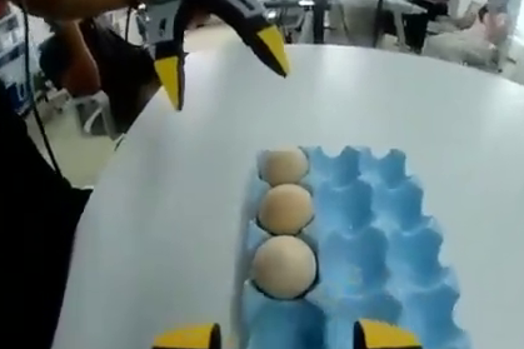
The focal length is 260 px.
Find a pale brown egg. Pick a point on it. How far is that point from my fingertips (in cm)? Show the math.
Where the fingertips would meet: pixel (309, 307), depth ≈ 12.8 cm
Pale brown egg: pixel (285, 208), depth ≈ 17.9 cm
Ahead = object depth - fingertip depth = 17.9 - 12.8 = 5.1 cm
Right of the fingertips ≈ -1.2 cm
Down from the fingertips ≈ -5.0 cm
Straight-line distance = sqrt(ahead^2 + right^2 + down^2) = sqrt(5.1^2 + (-1.2)^2 + (-5.0)^2) = 7.2 cm
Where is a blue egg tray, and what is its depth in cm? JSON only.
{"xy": [372, 235], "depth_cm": 17.9}
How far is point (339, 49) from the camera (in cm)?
53.3
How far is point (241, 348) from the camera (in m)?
0.161
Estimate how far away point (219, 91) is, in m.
0.395
